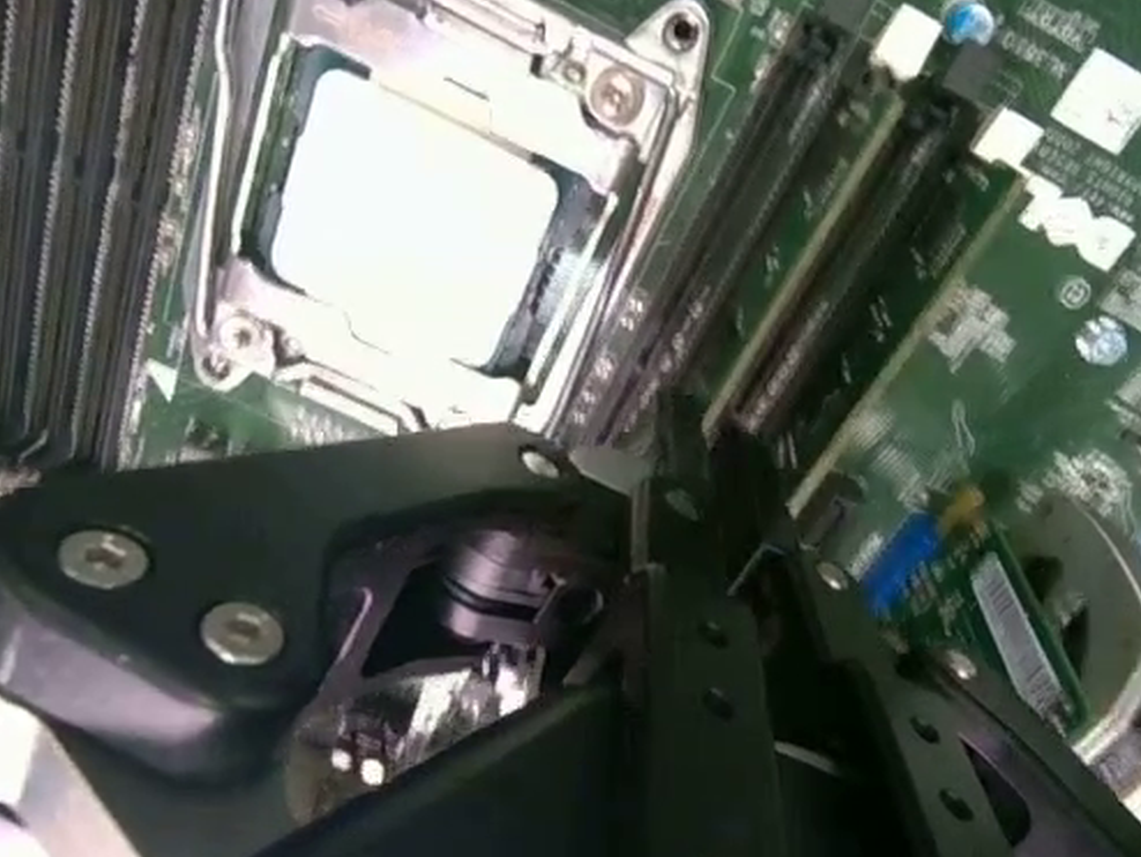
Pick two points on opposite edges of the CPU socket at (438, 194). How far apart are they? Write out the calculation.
True size ~ 7.9 cm
Edges: (209, 163), (656, 224)
Apparent size = sqrt((656 - 209)**2 + (224 - 163)**2) = 451 px
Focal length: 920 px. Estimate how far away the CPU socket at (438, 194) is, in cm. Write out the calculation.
Depth = focal length * true size / apparent size = 920 * 7.9 / 451 = 16.1 cm
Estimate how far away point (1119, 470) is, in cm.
18.0
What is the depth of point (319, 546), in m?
0.09
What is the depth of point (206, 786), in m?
0.07
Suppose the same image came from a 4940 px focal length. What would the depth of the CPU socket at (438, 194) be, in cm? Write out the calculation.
Depth = focal length * true size / apparent size = 4940 * 7.9 / 451 = 86.5 cm
